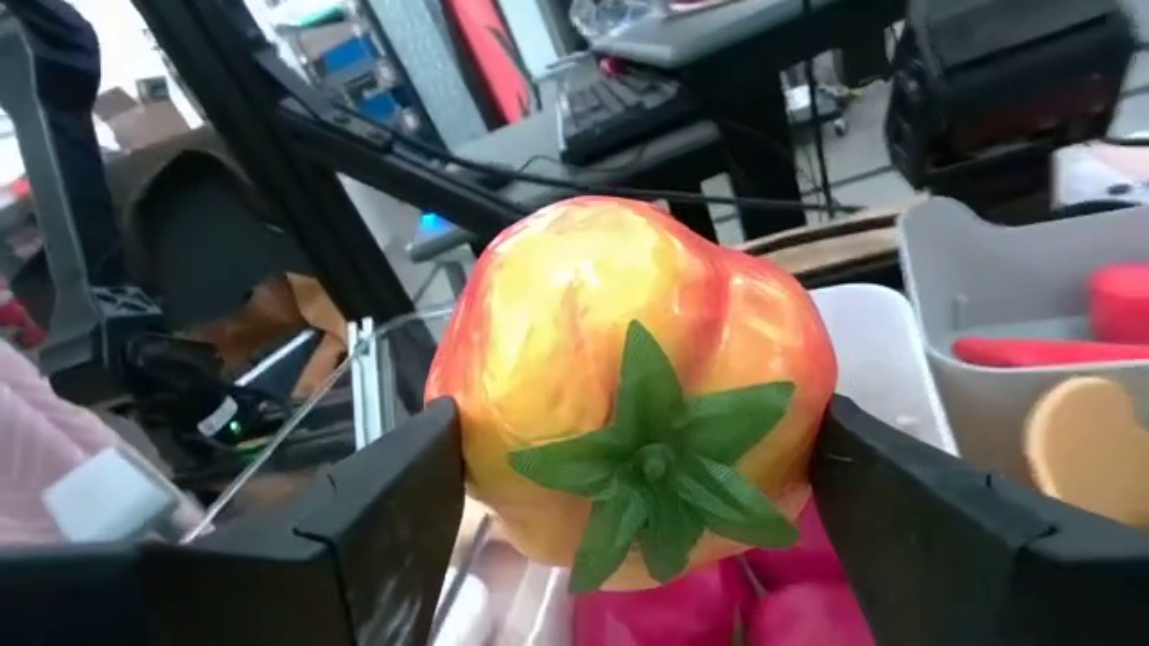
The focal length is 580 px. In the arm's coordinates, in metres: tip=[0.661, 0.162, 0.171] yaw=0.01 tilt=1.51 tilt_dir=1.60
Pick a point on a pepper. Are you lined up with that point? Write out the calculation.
Pepper: at (640, 388)
Where the gripper would land, going straight down: (641, 425)
Gap right in the image ~ 0.004 m
Gap up in the image ~ -0.017 m (measured in the arm's xy plane; from this camera angle, the point appears above the landing spot)
Image right, in the arm's axes = (cos(yaw), sin(yaw)) = (cos(0.01), sin(0.01)) = (1.000, 0.010)
Image up, in the arm's axes = (-sin(yaw), cos(yaw)) = (-0.010, 1.000)
Move = gap right * image right + gap up * image up = 0.004 * (1.000, 0.010) + (-0.017) * (-0.010, 1.000) = (0.004, -0.017) m
Target = tip + move = (0.661, 0.162) + (0.004, -0.017) = (0.665, 0.145) m
Length of the move = sqrt(0.004**2 + (-0.017)**2) = 0.017 m
Lined up (within 0.02 m)? 0.017 < 0.02, so yes
